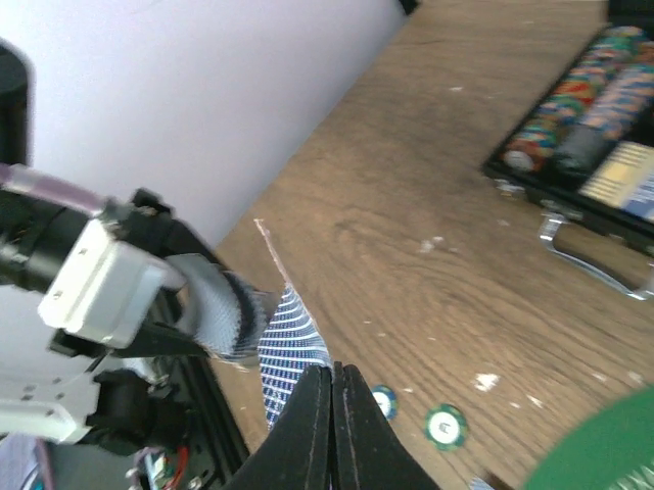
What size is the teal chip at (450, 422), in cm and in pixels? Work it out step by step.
True size ~ 3.8 cm
Endpoints: (432, 441), (461, 412)
Size in pixels = sqrt((461 - 432)**2 + (441 - 412)**2) = 41 px
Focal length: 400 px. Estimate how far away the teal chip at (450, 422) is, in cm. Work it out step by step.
Distance = focal length * true size / size in pixels = 400 * 3.8 / 41 = 37.1 cm
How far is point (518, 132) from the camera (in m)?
0.424
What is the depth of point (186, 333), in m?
0.242
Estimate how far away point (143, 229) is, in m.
0.182
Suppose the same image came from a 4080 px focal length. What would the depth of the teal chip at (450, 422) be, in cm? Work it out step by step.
Distance = focal length * true size / size in pixels = 4080 * 3.8 / 41 = 378.1 cm
